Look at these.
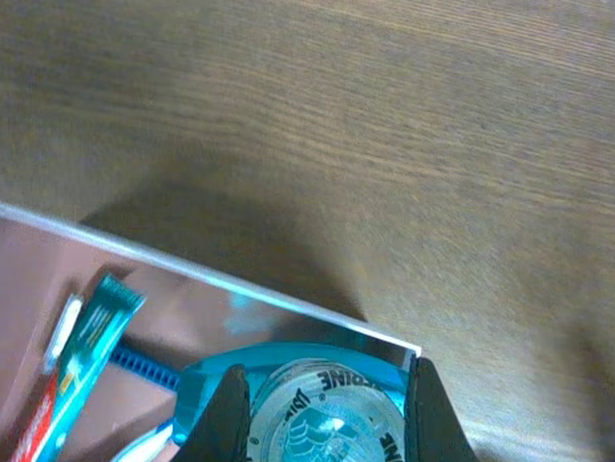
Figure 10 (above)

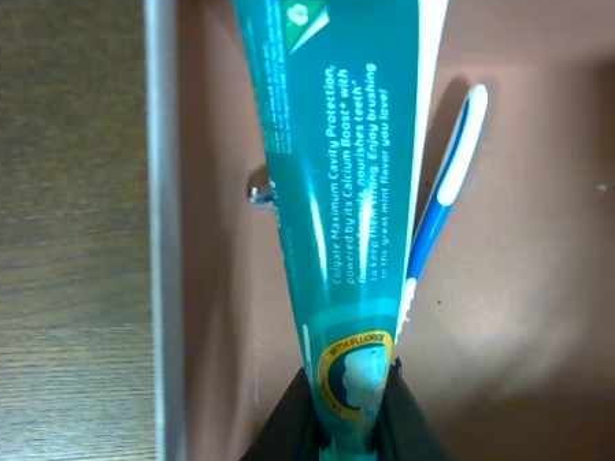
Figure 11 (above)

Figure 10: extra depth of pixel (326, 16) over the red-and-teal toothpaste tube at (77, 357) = 2.0 inches
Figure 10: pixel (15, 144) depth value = 10.2 inches
